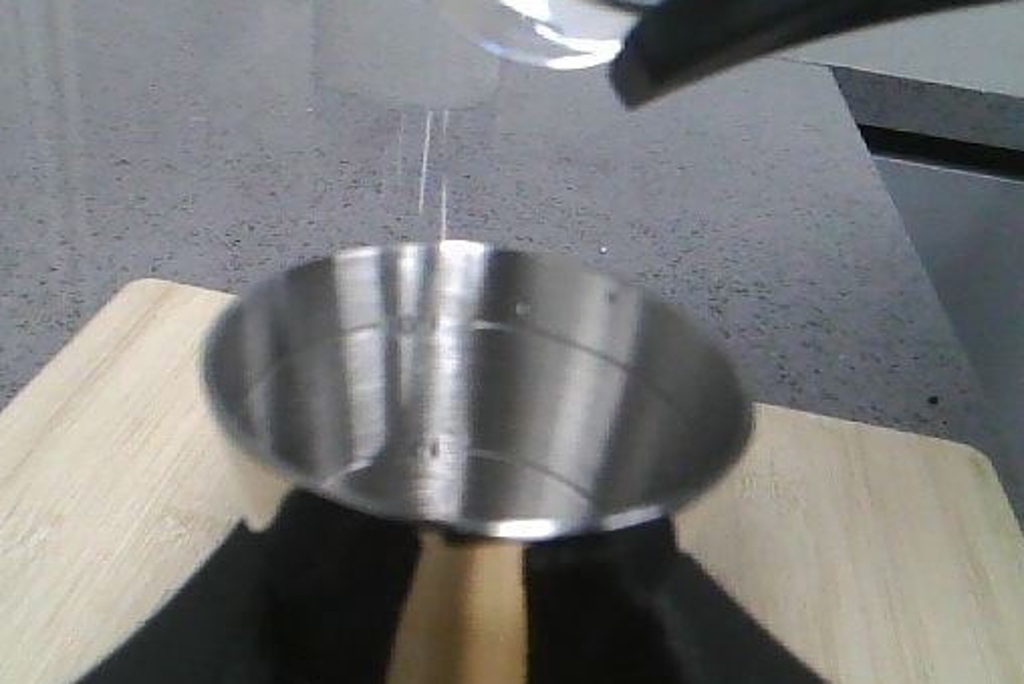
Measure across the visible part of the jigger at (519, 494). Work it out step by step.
True size ≈ 4.4 cm
Opposite edges: (267, 567), (747, 429)
Apparent size = sqrt((747 - 267)^2 + (567 - 429)^2) = 499 px
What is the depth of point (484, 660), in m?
0.075
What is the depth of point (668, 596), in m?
0.087
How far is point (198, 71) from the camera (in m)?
0.561
